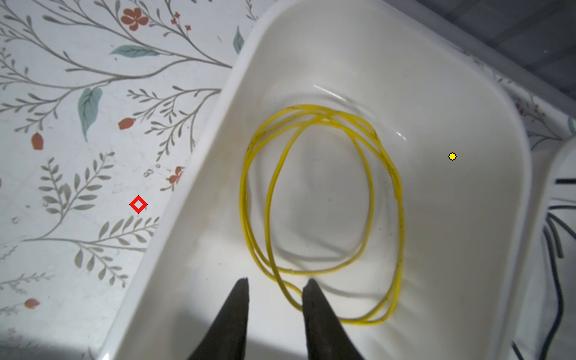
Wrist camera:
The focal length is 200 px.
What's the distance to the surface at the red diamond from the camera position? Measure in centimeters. 13.3 cm
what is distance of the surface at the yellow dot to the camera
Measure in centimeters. 14.0 cm
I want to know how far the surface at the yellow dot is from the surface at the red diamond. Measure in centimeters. 21.5 cm
